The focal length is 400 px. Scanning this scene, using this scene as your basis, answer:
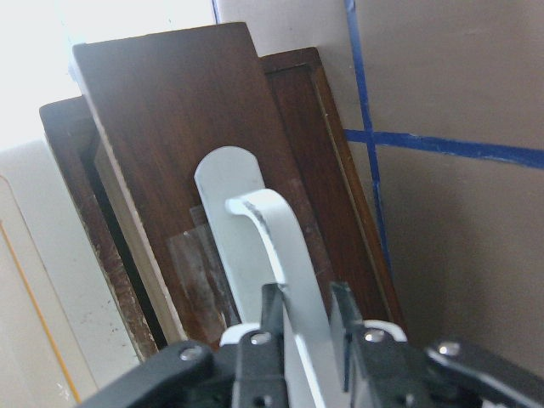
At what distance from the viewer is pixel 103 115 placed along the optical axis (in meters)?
0.164

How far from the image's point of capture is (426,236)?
28.8 centimetres

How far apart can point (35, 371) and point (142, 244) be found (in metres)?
0.171

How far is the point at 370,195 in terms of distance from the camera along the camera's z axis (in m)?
0.328

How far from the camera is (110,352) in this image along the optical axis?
0.896ft

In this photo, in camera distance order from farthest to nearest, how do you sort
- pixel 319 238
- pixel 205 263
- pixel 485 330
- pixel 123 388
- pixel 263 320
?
pixel 485 330 → pixel 319 238 → pixel 205 263 → pixel 263 320 → pixel 123 388

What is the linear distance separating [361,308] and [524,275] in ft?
0.448

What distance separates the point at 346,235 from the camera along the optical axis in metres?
0.328

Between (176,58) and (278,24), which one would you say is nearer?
(176,58)

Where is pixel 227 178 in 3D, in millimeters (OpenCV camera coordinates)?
(-22, -10, 168)

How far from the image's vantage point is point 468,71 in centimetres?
20.9

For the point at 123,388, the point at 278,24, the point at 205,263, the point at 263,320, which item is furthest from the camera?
the point at 278,24

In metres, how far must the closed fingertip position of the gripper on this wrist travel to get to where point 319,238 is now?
0.065

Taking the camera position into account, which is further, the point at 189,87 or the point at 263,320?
the point at 189,87

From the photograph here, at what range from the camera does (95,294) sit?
27.0 cm

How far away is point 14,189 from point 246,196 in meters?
0.188

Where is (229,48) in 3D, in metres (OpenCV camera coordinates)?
(-0.024, -0.074, 0.191)

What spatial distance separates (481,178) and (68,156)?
25.6 cm

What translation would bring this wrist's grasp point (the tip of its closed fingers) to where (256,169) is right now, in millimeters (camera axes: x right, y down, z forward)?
(-21, -53, 13)

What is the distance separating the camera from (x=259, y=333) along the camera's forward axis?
11.1 cm

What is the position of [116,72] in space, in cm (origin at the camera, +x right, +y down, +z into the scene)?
(-6.9, -5.5, 16.9)

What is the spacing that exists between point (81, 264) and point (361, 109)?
22.7cm

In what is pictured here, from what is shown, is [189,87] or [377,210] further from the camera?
[377,210]

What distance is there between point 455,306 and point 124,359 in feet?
0.779

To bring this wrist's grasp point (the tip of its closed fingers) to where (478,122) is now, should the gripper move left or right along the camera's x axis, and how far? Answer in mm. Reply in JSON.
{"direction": "right", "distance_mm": 97}

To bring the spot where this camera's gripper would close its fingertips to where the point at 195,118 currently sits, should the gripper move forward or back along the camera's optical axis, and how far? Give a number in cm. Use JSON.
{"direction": "forward", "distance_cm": 2.1}

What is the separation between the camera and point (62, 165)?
10.20 inches
